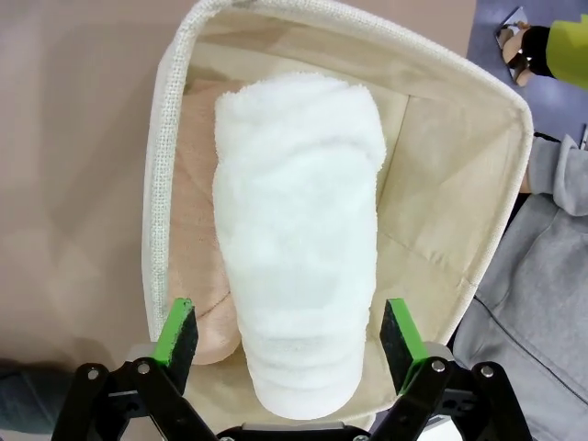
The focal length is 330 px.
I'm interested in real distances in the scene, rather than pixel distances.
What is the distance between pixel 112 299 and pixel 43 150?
0.493 feet

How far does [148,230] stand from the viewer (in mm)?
132

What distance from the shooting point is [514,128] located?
18.2cm

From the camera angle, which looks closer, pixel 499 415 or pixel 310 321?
pixel 499 415

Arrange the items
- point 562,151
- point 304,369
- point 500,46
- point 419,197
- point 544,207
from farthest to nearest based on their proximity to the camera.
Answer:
point 500,46 > point 544,207 > point 562,151 > point 419,197 > point 304,369

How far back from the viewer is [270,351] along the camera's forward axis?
0.572 feet

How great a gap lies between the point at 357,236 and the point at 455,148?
15.0 centimetres

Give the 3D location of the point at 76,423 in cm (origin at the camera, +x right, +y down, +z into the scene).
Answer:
(-6.2, 5.6, 6.7)

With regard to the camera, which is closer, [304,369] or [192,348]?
[192,348]

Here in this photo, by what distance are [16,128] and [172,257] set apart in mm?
168

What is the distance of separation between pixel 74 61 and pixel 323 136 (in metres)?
0.198

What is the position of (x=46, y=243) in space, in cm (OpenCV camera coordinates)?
(-21.5, 1.4, 23.0)

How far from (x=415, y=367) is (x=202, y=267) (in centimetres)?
15.1

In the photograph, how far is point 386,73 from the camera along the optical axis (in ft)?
0.755

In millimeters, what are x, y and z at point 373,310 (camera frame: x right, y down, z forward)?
(78, 83, 320)

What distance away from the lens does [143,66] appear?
0.205 meters

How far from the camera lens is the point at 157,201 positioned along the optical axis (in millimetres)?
122

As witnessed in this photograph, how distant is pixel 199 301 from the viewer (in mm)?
221

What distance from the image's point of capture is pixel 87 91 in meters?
0.196

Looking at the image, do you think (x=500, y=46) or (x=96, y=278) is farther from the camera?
(x=500, y=46)

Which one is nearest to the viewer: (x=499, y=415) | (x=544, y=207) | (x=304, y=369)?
(x=499, y=415)

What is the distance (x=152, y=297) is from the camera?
140 millimetres

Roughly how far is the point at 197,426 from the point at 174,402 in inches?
0.50
